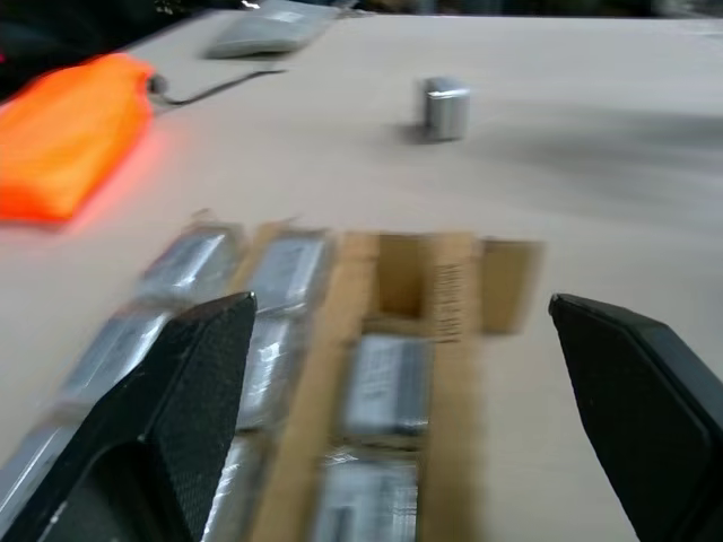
Need the farther of the spot at pixel (26,207) and the spot at pixel (253,33) from the camera.
The spot at pixel (253,33).
how far away is the spot at pixel (333,33) from the camera in this shot
I'd estimate 59.8 centimeters.
Taking the spot at pixel (305,506) as the reference, how far behind it is the spot at pixel (478,293) in depth?
by 7.9 centimeters
Camera distance of the spot at pixel (238,283)?
I'd estimate 17.4 centimeters.
Please verify whether the lens is less than 10 centimeters from the spot at pixel (363,273). Yes or no?
No.
